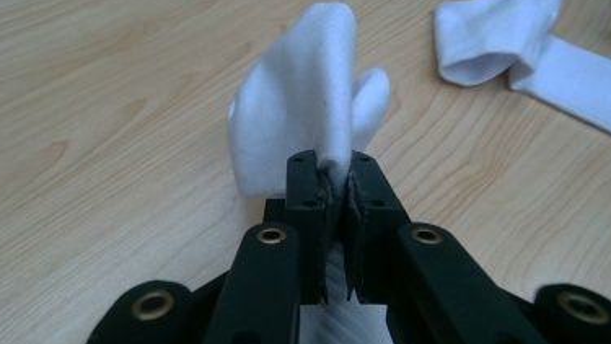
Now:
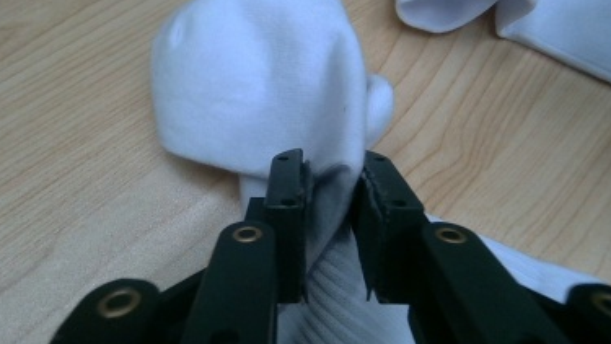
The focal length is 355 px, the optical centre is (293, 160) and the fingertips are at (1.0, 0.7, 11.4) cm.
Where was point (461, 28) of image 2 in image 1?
[484, 83]
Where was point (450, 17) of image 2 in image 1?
[476, 76]
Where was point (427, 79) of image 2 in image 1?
[460, 116]
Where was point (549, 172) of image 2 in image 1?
[545, 181]
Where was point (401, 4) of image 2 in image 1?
[443, 67]
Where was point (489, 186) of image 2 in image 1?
[502, 188]
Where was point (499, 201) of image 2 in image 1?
[508, 197]
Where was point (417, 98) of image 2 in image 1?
[453, 129]
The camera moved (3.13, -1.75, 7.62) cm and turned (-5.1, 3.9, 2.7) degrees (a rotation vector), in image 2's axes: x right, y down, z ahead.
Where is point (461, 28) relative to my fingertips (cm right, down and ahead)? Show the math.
Same point in image 1: (484, 83)
Lens distortion: small
With the camera's turn undone = (484, 83) rotated by (5.1, -3.9, -2.7) degrees = (454, 44)
Parallax in y = 44 - 28 = 16 px
Pixels from centre = 44 - 160 = -116 px
Depth = (focal length * move down - pixels from centre * move ahead) / parallax = (355 * (-1.75) - (-116) * 7.62) / 16 = (-621.25 - (-883.92)) / 16 = 262.67 / 16 = 16.4 cm
Right of the camera = (x - centre x) * depth / focal length = (461 - 293) * 16.4 / 355 = 7.8 cm
Down from the camera = (y - centre y) * depth / focal length = (28 - 160) * 16.4 / 355 = -6.1 cm
Offset = (right, down, depth) - fingertips = (7.8, -6.1, 16.4) - (1.0, 0.7, 11.4) = (6.8, -6.8, 5.0) cm
Between the fingers? no
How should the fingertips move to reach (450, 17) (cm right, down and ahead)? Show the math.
Same point in image 1: (476, 76)
Lens distortion: small
With the camera's turn undone = (476, 76) rotated by (5.1, -3.9, -2.7) degrees = (446, 37)
Parallax in y = 37 - 17 = 20 px
Pixels from centre = 37 - 160 = -123 px
Depth = (focal length * move down - pixels from centre * move ahead) / parallax = (355 * (-1.75) - (-123) * 7.62) / 20 = (-621.25 - (-937.26)) / 20 = 316.01 / 20 = 15.8 cm
Right of the camera = (x - centre x) * depth / focal length = (450 - 293) * 15.8 / 355 = 7.0 cm
Down from the camera = (y - centre y) * depth / focal length = (17 - 160) * 15.8 / 355 = -6.4 cm
Offset = (right, down, depth) - fingertips = (7.0, -6.4, 15.8) - (1.0, 0.7, 11.4) = (6.0, -7.1, 4.4) cm
Between the fingers? no
